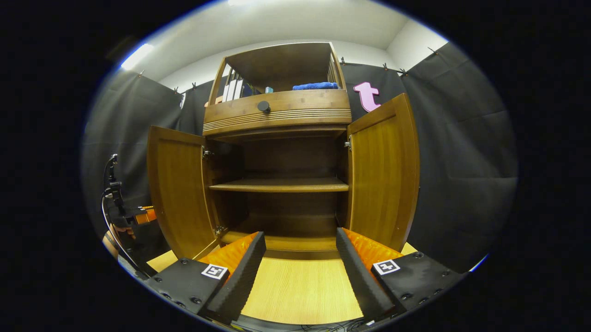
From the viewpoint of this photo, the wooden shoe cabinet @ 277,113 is 0.491 metres away.
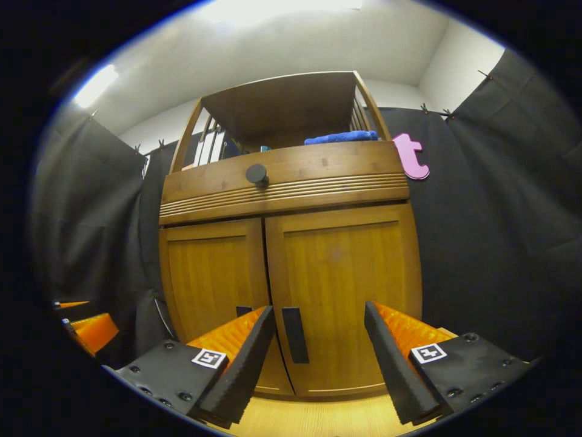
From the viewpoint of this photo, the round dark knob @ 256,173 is 0.359 metres away.
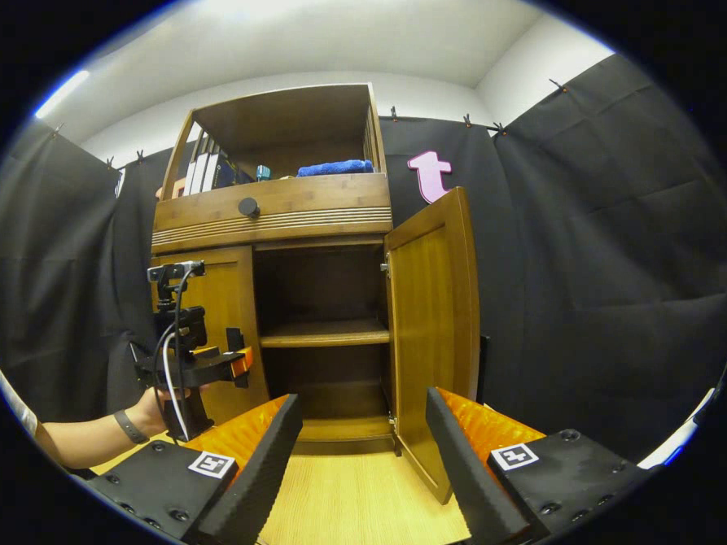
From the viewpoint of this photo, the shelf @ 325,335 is 0.609 metres away.
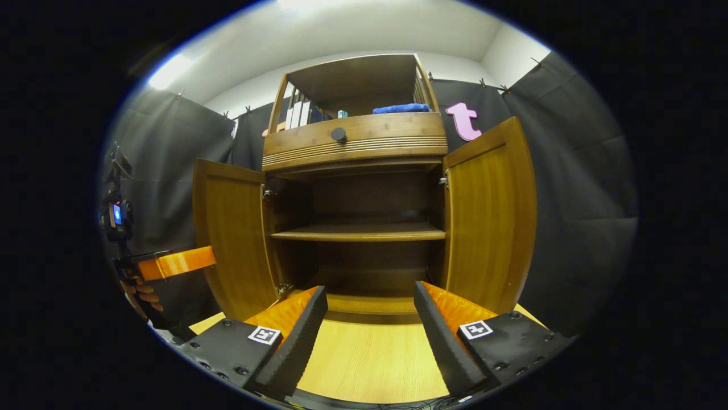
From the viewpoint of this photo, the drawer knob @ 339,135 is 0.467 metres away.
